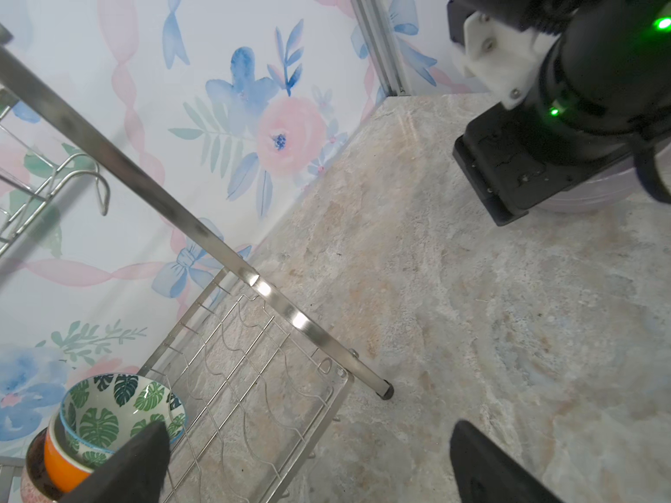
- To center the gripper on the green leaf-print bowl @ (112, 405), go left or right?
A: right
B: left
- B
- Please report the up or down distance, in the wrist camera image, between the gripper's pointing line and the orange bowl @ (65, 472).
A: 18.5 cm down
B: 18.5 cm up
- A
- Identify whether the dish rack @ (260, 374) is left or right of the gripper in the image.
A: right
B: left
- B
- In image terms, is the orange bowl @ (65, 472) left of the end effector?
A: Yes
B: No
- A
